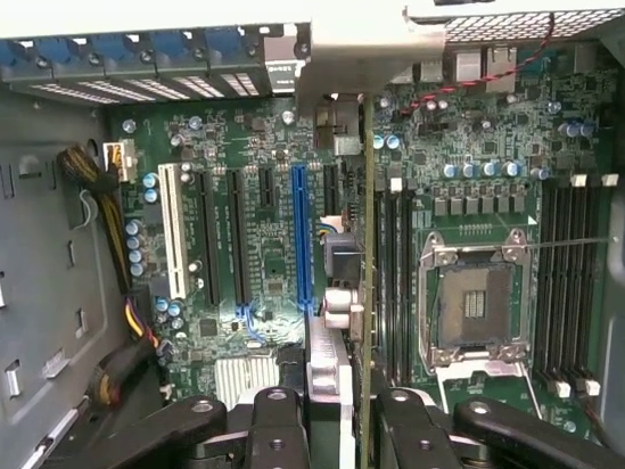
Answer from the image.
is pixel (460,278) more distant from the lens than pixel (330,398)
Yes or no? yes
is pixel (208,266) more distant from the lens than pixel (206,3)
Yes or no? yes
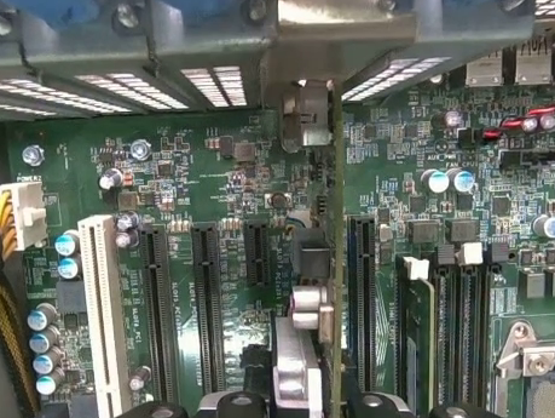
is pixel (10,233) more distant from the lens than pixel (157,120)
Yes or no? no
